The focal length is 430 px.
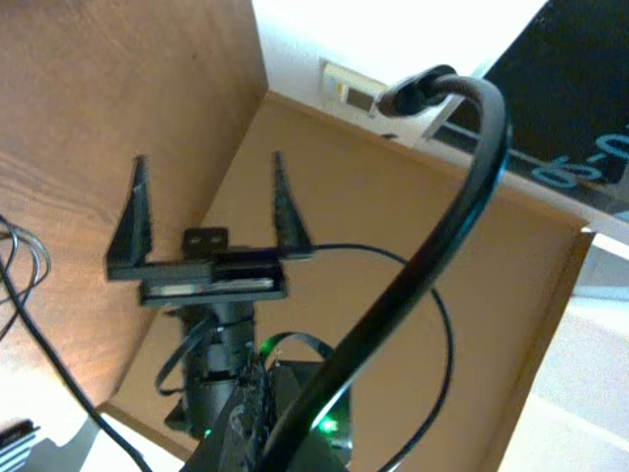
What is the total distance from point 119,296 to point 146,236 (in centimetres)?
47.0

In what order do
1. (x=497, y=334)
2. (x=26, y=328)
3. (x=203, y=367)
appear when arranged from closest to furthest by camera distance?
(x=203, y=367) < (x=26, y=328) < (x=497, y=334)

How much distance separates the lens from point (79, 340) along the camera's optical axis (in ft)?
2.04

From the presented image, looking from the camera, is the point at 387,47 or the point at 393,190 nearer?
the point at 387,47

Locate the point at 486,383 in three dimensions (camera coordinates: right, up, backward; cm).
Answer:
(38.1, -32.9, -98.0)

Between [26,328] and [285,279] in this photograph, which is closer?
[285,279]

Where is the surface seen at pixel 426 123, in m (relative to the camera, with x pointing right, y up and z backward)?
(0.228, 0.230, -0.898)

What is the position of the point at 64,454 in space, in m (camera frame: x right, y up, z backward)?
(-1.489, -1.305, -2.393)

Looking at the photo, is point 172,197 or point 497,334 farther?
point 497,334

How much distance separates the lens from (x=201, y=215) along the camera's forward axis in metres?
0.94

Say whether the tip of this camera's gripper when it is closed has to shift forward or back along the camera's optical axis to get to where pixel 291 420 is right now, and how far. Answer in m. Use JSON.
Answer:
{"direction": "back", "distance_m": 0.027}

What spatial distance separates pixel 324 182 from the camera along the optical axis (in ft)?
3.31

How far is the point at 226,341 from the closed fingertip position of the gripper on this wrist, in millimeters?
214

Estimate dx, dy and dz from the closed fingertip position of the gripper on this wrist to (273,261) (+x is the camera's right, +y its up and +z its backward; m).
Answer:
(-0.023, 0.014, -0.232)

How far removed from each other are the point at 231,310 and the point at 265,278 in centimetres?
3.3

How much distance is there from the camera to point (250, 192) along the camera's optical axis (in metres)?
1.00

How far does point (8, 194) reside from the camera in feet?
1.18

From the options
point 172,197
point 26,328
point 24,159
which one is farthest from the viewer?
point 172,197

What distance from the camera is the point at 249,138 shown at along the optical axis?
1.01m

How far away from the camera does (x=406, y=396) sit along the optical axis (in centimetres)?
97.3

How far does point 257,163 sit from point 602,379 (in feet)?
3.10

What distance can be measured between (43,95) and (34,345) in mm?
328

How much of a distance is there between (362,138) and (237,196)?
32.3cm

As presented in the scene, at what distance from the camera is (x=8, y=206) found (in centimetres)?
36.6

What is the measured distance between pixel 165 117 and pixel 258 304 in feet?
1.69

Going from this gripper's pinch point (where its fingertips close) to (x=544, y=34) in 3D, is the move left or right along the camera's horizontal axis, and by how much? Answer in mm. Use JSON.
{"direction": "right", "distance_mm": 299}

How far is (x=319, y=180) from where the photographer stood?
1.01 meters
